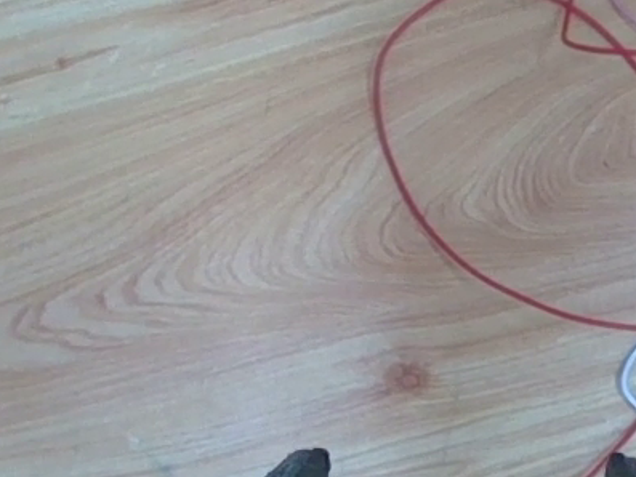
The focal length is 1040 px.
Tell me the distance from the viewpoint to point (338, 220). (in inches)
14.4 in
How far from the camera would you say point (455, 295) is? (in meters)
0.360 m
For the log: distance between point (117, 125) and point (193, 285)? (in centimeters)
6.0 cm
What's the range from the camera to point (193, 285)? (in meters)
0.368 m
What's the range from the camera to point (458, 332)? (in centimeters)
35.9 cm
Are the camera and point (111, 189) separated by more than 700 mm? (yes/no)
no
